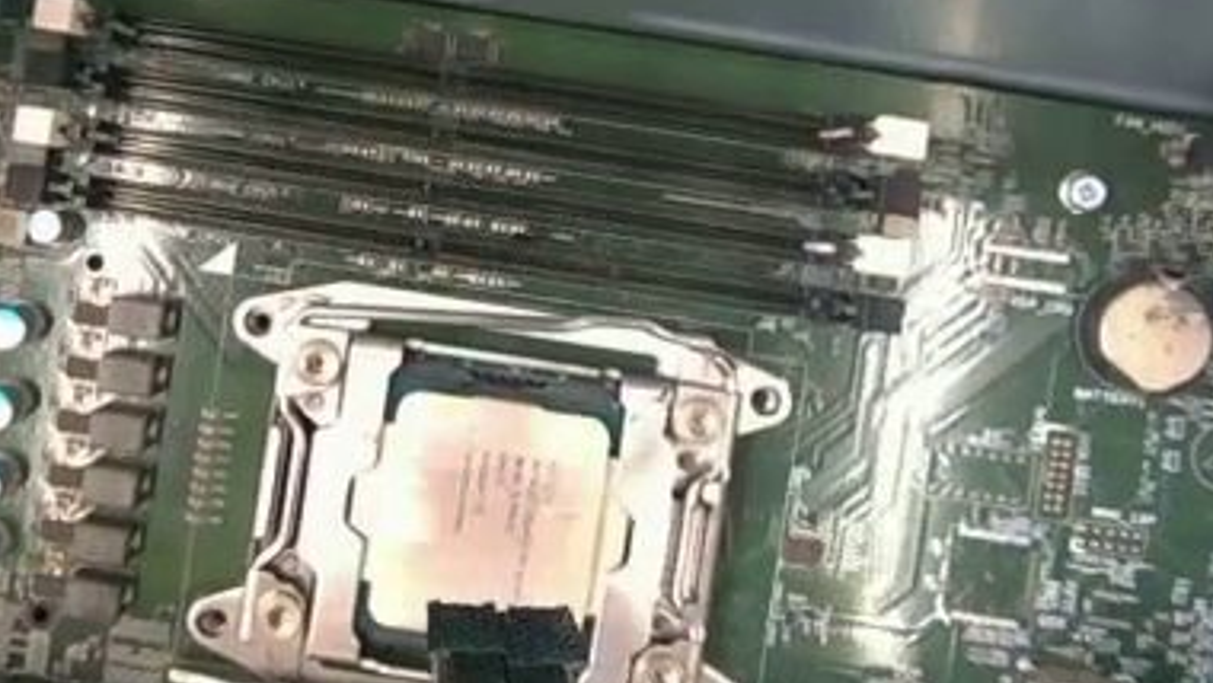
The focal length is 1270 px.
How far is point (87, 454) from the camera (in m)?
0.237
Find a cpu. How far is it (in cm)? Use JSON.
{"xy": [493, 505], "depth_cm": 22.7}
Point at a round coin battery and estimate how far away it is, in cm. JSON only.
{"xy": [1147, 330], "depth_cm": 22.7}
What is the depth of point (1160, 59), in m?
0.198
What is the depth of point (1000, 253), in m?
0.234
